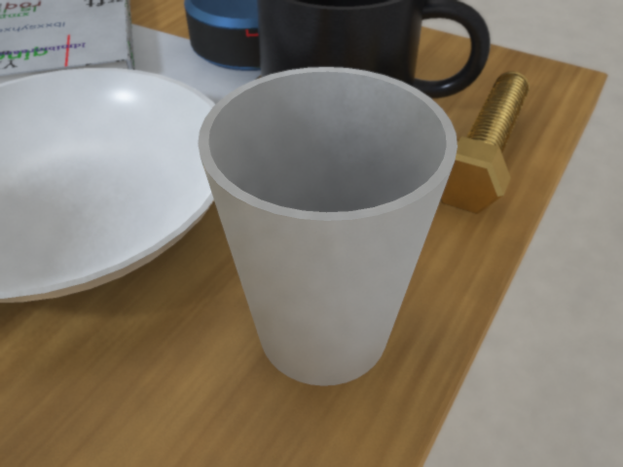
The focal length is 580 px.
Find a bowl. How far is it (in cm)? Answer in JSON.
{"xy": [94, 176], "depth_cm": 29.5}
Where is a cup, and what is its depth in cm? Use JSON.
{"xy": [326, 163], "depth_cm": 21.2}
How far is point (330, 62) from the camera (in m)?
0.281
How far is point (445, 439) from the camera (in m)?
1.131
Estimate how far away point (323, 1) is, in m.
0.343
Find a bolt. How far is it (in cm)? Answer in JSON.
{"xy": [483, 161], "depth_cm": 26.1}
